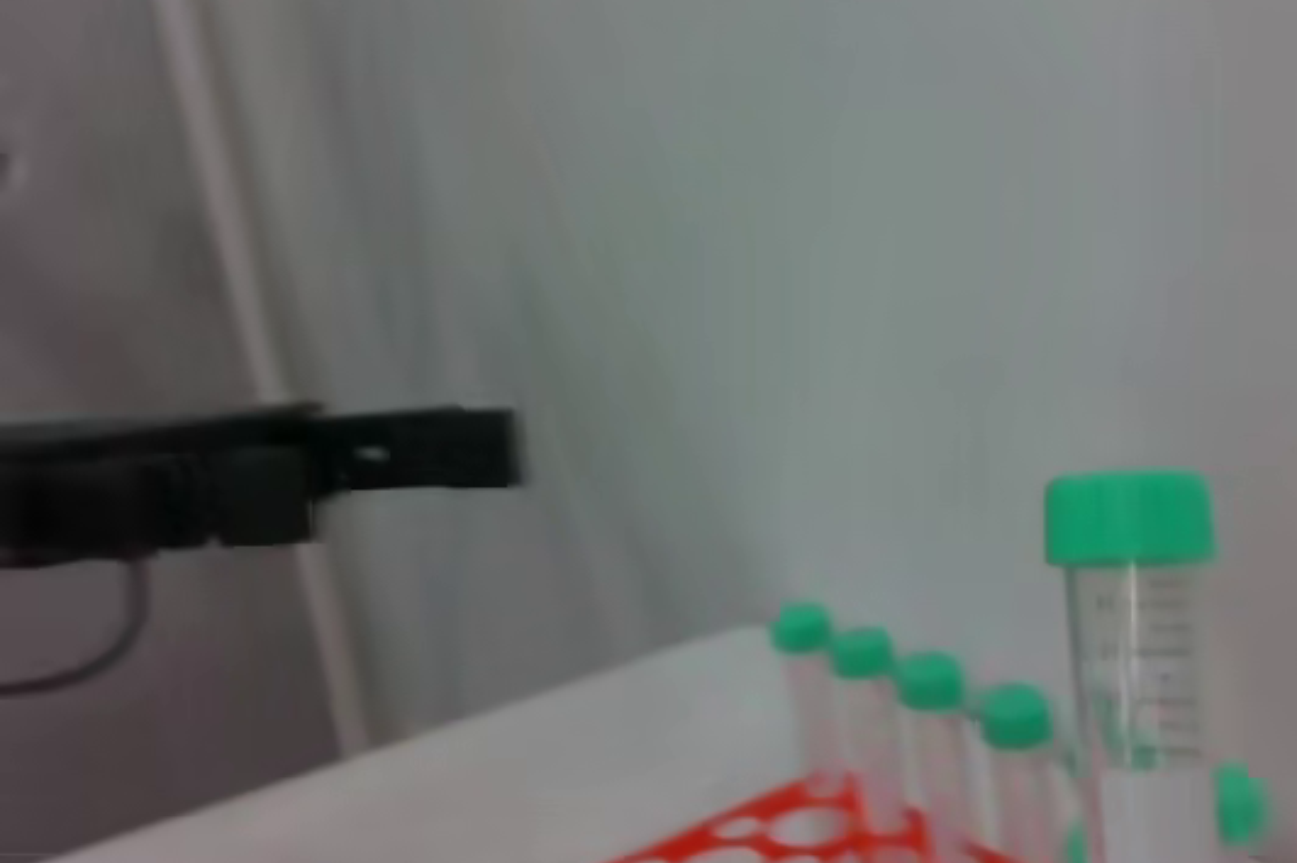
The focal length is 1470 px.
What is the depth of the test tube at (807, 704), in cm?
52.6
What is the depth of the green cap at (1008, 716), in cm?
42.0
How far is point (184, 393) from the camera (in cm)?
182.7
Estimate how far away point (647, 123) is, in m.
0.880
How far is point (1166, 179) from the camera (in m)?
0.555
